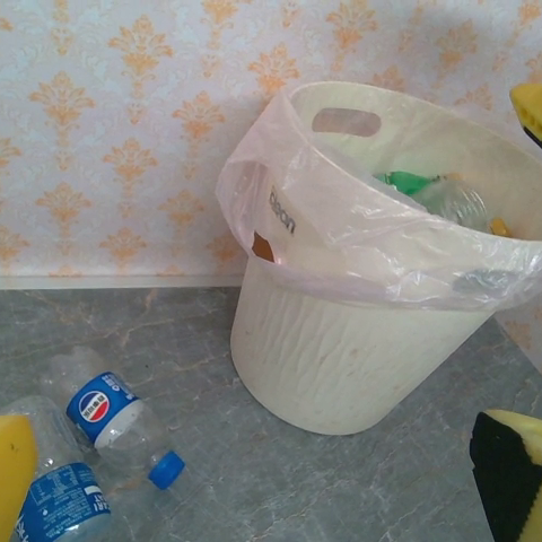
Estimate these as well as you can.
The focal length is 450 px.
Can you confirm the bottle at (125, 431) lies to the right of the end effector? Answer: no
Does pointing the jaws straight at the blue cap require an upward or a downward shift in the gripper camera image? Answer: down
Suppose you drive the end effector forward by 400mm. Would you still come up short of the bottle at (125, 431)? Answer: no
How far are the tips of the gripper jaws from the blue label at (105, 394)? (in millimeters) Number only. Answer: 341
Should you shift left or right to be lined up with the blue cap? Answer: left
tcp to the blue cap along the approach axis, how far
(in millimeters) Number only. Answer: 205
